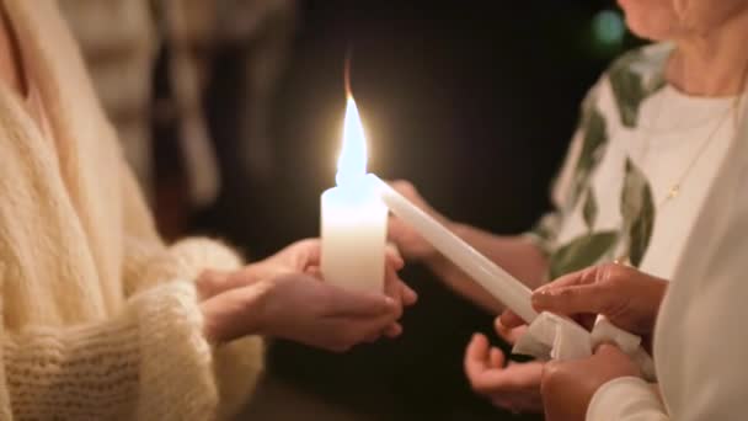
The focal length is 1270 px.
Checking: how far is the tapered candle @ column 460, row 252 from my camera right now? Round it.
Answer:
4 feet
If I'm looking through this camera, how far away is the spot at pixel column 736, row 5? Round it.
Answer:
4 feet
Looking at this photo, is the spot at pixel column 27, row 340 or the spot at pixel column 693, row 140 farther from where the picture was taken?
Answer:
the spot at pixel column 693, row 140
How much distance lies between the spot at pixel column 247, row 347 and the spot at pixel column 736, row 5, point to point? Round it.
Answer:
2 feet
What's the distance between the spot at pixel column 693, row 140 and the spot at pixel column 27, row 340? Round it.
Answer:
2 feet
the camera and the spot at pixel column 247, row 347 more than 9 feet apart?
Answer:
no
